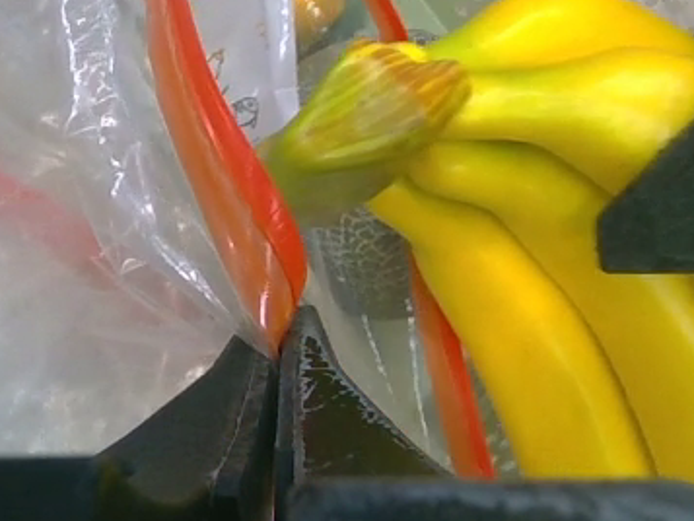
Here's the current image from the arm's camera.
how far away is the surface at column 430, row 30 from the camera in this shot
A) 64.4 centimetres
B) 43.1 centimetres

B

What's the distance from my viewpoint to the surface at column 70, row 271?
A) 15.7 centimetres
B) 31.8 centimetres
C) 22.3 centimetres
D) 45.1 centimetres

B

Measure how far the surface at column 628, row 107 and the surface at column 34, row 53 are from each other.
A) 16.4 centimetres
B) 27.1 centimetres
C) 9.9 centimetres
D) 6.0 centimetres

B

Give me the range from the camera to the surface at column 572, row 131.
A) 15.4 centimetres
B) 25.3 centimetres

A

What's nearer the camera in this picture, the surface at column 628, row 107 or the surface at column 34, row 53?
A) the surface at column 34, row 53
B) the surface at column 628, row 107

B

